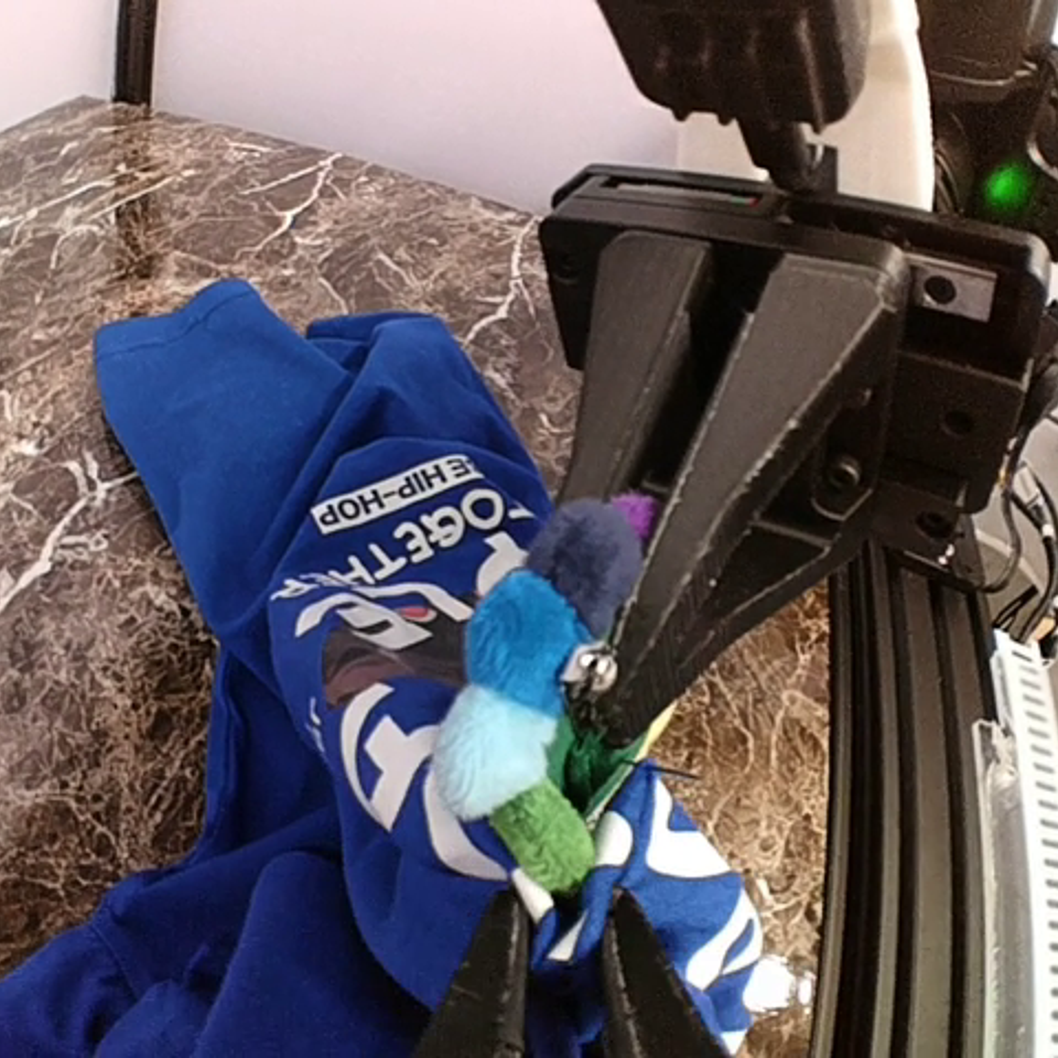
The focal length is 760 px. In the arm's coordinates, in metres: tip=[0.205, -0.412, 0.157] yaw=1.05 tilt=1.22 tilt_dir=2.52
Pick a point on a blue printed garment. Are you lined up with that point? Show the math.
Blue printed garment: at (325, 959)
Going straight down, the gripper lands at: (548, 926)
Offset right in the picture ≈ -0.030 m
Offset up in the picture ≈ 0.004 m
Picture right, in the arm's axes = (cos(yaw), sin(yaw)) = (cos(1.05), sin(1.05)) = (0.498, 0.867)
Picture up, in the arm's axes = (-sin(yaw), cos(yaw)) = (-0.867, 0.498)
Move = offset right * picture right + offset up * picture up = -0.030 * (0.498, 0.867) + 0.004 * (-0.867, 0.498) = (-0.018, -0.024) m
New position = tip + move = (0.205, -0.412) + (-0.018, -0.024) = (0.187, -0.436) m
Distance to move = sqrt((-0.018)^2 + (-0.024)^2) = 0.030 m
Lined up (within 0.02 m)? 0.030 >= 0.02, so no
